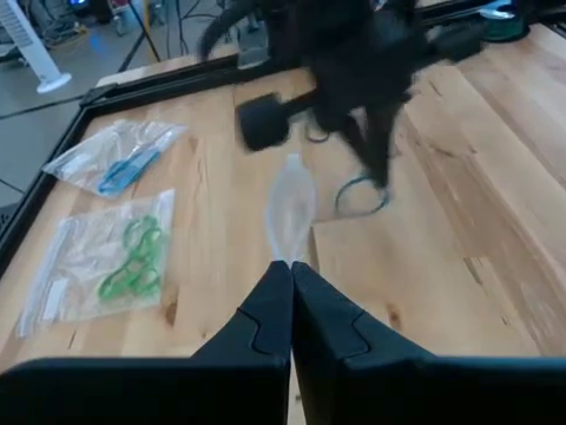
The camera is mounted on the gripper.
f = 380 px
how far the point at (170, 228) from the point at (7, 79)
Answer in metres. Answer: 4.111
What distance separates the point at (400, 31) from the camera, in metres? Answer: 0.235
Find the depth of the point at (170, 228). Answer in metres. Answer: 0.415
For the log: distance between the point at (400, 31) and the point at (92, 69), in metres? Answer: 3.532
How far apart are the point at (202, 308) and the point at (112, 80) in real space, point to point, in metres? Answer: 0.608
What's the distance to the point at (7, 79) from the camera position, in metres? Answer: 3.427
